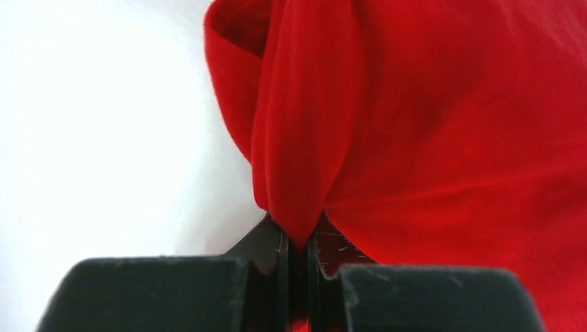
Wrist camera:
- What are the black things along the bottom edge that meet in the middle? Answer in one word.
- Gripper
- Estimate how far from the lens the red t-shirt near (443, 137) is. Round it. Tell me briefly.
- Estimated at 13cm.
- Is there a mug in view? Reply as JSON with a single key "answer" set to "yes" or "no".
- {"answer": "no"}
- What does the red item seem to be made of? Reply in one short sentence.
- It seems to be made of soft fabric.
